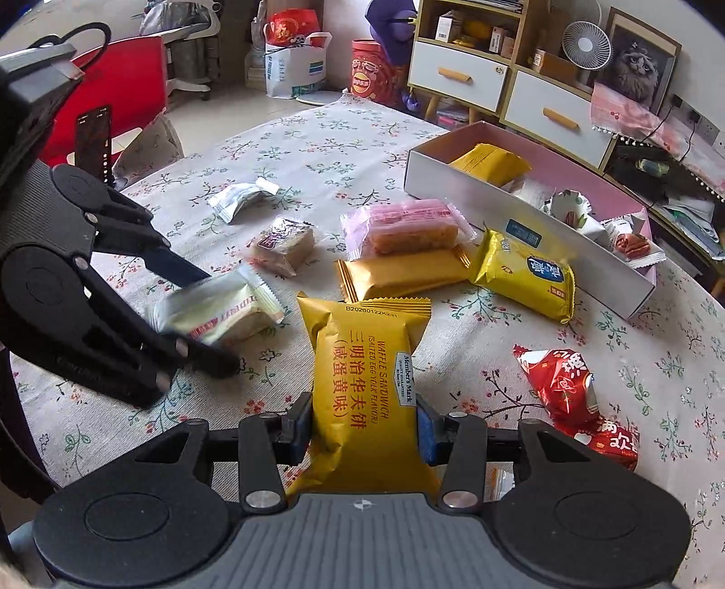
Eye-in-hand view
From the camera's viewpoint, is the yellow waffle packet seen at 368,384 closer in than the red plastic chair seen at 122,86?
Yep.
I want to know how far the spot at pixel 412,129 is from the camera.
It's roughly 43.0 cm from the lens.
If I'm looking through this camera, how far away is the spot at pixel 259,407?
17.0 cm, roughly.
